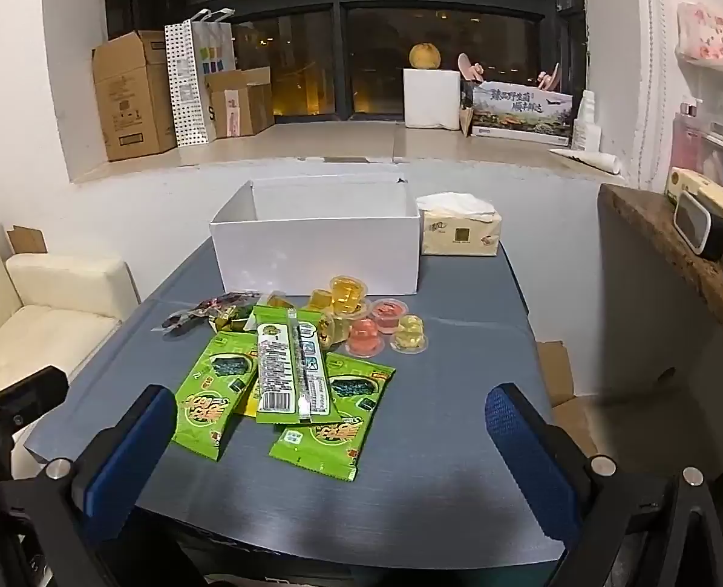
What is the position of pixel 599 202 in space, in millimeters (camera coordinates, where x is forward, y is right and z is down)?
(690, 535, -194)

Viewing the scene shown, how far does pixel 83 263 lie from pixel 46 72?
595 millimetres

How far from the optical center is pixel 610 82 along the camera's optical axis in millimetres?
643

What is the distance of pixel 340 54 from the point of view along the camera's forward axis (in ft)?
3.415

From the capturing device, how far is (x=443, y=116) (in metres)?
0.974

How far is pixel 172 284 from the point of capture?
22.34 inches

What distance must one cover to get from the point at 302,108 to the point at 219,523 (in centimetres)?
126.3

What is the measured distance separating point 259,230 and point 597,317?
869mm

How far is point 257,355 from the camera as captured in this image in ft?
1.225

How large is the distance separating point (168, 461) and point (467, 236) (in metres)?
0.538

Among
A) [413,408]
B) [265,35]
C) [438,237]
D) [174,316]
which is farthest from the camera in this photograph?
[265,35]

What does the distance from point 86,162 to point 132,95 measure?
9.91 inches

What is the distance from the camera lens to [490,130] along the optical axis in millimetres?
918

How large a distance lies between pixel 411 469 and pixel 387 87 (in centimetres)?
117.9

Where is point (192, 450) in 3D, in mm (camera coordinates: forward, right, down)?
(310, -159, 154)

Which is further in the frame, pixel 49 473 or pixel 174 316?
pixel 174 316

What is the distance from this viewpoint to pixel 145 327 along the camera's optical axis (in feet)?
1.538

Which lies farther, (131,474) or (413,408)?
(413,408)

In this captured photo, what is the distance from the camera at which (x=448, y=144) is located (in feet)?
2.715

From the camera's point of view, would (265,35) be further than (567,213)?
Yes

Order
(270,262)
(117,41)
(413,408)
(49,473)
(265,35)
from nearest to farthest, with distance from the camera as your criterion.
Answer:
(49,473), (413,408), (270,262), (117,41), (265,35)

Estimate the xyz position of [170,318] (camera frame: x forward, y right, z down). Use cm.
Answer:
(45.3, -25.4, 3.5)

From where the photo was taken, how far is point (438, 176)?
716 millimetres
